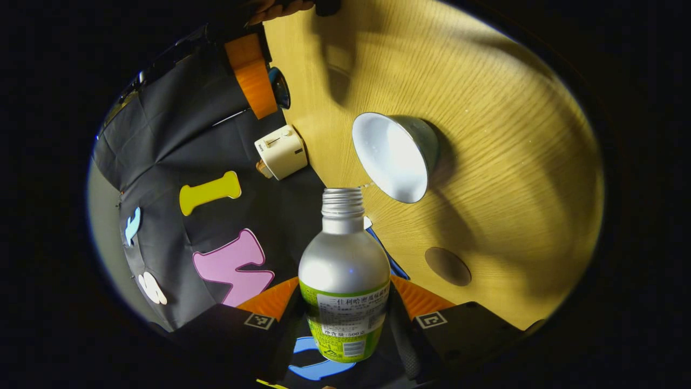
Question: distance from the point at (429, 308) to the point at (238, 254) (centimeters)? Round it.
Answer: 59

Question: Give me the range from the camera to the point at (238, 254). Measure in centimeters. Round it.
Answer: 47

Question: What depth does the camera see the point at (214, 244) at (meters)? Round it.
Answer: 0.47

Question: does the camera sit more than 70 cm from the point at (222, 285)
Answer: nope

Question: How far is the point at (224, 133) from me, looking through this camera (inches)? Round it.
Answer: 21

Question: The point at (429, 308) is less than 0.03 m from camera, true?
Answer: nope

